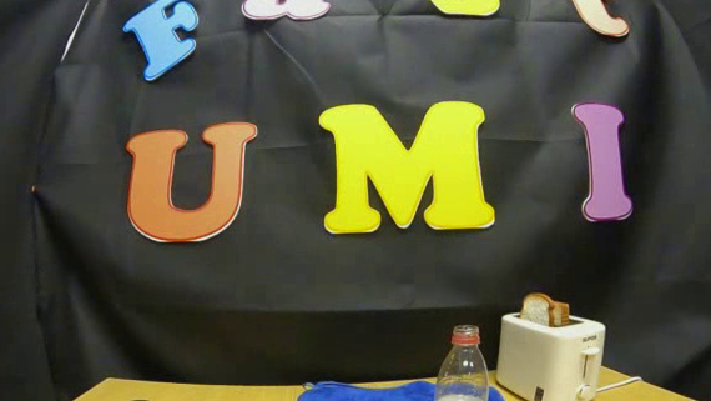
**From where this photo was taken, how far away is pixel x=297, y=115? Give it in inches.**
33.0 in

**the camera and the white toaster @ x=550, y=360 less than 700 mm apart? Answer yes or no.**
yes

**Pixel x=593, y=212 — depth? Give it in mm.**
733 mm

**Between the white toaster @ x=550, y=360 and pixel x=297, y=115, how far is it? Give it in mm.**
715 mm

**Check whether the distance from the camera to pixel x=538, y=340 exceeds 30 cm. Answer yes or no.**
yes

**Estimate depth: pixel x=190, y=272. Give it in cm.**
72.7 cm

